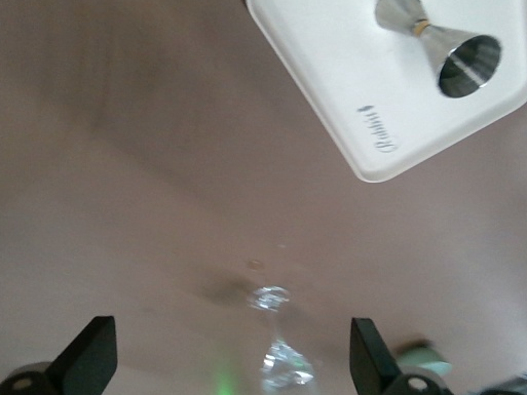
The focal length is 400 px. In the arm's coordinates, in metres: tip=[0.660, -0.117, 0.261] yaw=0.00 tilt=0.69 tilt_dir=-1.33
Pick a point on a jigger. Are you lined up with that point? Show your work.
Jigger: at (463, 57)
Spot straight below the gripper: (186, 61)
Gap right in the image ≈ 0.192 m
Gap up in the image ≈ 0.034 m
Image right, in the arm's axes = (cos(yaw), sin(yaw)) = (cos(0.00), sin(0.00)) = (1.000, 0.000)
Image up, in the arm's axes = (-sin(yaw), cos(yaw)) = (0.000, 1.000)
Move = gap right × image right + gap up × image up = 0.192 × (1.000, 0.000) + 0.034 × (0.000, 1.000) = (0.192, 0.034) m
Target = tip + move = (0.660, -0.117) + (0.192, 0.034) = (0.852, -0.083) m
Distance to move = √(0.192² + 0.034²) = 0.195 m
Lined up (within 0.02 m)? 0.195 ≥ 0.02, so no
